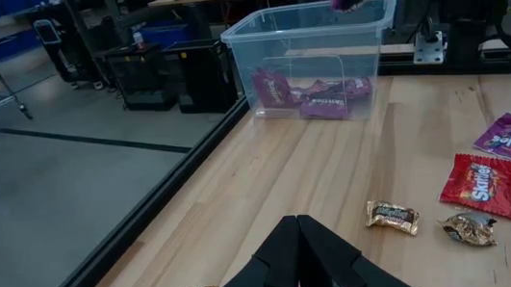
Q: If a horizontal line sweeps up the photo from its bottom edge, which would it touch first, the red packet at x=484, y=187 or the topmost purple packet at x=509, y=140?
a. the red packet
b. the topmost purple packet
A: a.
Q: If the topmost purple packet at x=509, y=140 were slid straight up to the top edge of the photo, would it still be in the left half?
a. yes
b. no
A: b.
